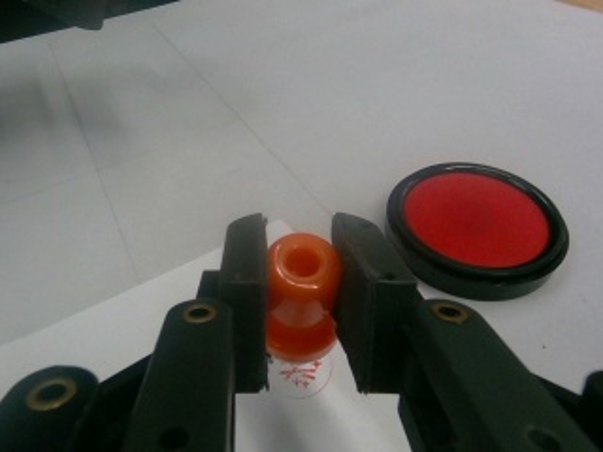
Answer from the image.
Which is the more distant of the spot at (462, 48) and the spot at (253, 356)? spot at (462, 48)
the spot at (507, 138) vs the spot at (383, 360), which is further away spot at (507, 138)
How much extra depth does the spot at (230, 102) have over the spot at (526, 174), in cm? 5.9
Judging from the image, how far is the spot at (507, 138) from the spot at (462, 48), in cm? 11.2
Could you estimate how far the spot at (564, 341) is from the camera, in cm? 15.1
The spot at (564, 341) from the spot at (526, 174), distance, in cm? 9.2
